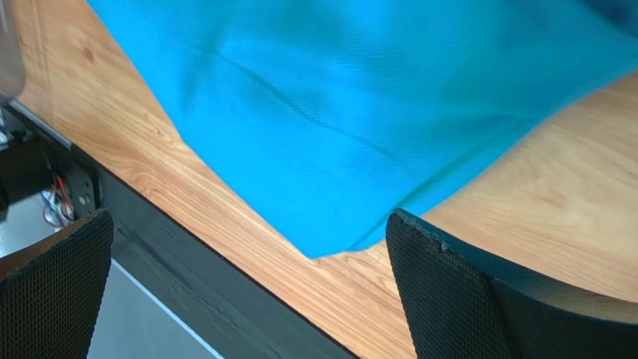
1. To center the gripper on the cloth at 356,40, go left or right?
Right.
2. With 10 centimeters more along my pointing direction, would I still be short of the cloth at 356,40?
No.
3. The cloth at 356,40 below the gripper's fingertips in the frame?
No.
